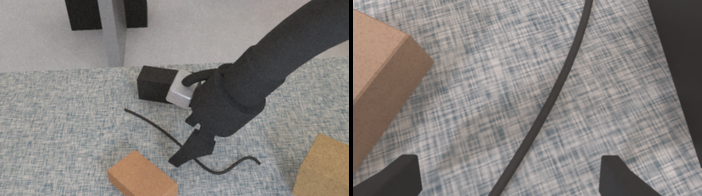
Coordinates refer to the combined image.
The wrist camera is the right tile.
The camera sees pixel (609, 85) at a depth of 11.1 centimeters.
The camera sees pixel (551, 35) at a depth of 12.1 centimeters.
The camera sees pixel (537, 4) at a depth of 12.8 centimeters.
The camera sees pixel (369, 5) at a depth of 12.8 centimeters.
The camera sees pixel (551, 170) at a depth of 9.7 centimeters.
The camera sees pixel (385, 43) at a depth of 8.8 centimeters.
